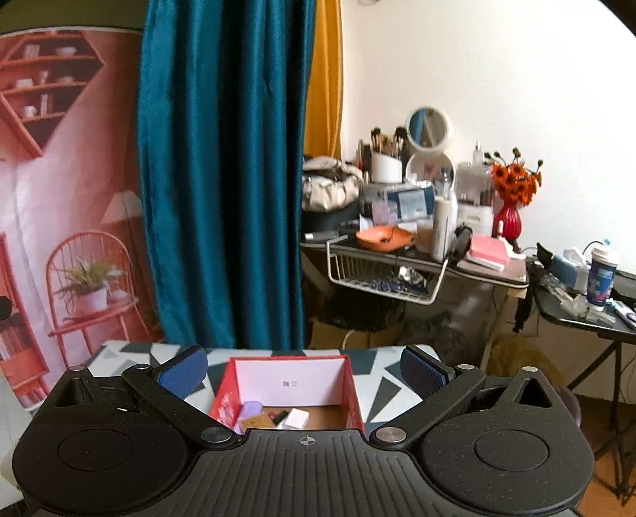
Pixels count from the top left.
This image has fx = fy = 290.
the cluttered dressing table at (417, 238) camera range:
0.846 m.
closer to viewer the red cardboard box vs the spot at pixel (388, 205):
The red cardboard box.
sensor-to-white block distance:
0.515 m.
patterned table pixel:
(381, 392)
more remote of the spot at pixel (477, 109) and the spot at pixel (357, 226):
The spot at pixel (477, 109).
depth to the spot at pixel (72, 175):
0.825 m.
